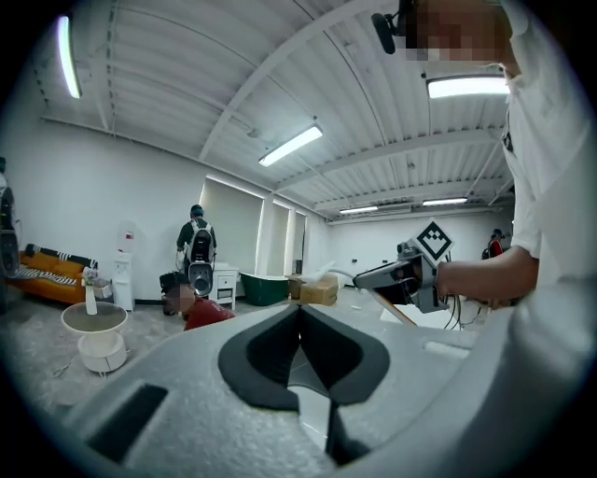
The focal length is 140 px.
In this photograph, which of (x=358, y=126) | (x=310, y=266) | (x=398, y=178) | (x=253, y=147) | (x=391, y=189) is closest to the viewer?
(x=358, y=126)

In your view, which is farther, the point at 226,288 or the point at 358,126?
the point at 226,288

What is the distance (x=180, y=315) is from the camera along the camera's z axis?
165.9 centimetres

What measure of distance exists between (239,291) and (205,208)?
6.265 ft

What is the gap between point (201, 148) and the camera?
6.932 feet

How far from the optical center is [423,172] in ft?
7.30

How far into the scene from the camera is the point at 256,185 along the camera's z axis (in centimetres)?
343.4

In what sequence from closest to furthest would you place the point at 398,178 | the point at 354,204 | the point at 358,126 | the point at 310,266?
the point at 358,126 < the point at 398,178 < the point at 354,204 < the point at 310,266

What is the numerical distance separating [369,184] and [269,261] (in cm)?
325.6

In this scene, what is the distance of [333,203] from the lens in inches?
168.91

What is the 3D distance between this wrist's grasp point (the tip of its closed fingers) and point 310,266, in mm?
4753

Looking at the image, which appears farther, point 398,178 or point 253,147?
point 398,178

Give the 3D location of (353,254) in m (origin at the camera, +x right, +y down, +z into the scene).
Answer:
(2.059, 0.697, 5.062)

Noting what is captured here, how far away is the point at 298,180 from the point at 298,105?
170.0 centimetres

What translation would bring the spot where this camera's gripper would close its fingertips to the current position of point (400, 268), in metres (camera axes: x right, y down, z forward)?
(0.163, 0.001, 0.092)

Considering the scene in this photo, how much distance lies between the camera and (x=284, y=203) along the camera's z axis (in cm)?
411.8

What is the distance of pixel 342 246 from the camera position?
5.32 meters

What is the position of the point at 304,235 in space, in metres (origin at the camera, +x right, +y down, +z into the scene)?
(0.219, -0.005, 4.816)

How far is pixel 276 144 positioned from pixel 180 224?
2.22m

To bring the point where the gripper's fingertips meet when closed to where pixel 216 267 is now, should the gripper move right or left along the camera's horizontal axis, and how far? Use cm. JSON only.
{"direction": "left", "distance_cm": 144.4}

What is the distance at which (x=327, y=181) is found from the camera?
291.8cm

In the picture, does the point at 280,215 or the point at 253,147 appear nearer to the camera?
the point at 253,147

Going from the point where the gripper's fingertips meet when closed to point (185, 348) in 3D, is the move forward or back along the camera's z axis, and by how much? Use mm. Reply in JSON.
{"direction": "back", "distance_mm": 57}

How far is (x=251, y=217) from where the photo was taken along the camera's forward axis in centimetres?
338.5

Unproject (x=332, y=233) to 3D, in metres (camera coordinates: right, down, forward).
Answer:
(1.393, -0.082, 5.611)

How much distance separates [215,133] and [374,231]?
514.7cm

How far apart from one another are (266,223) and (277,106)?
2.59m
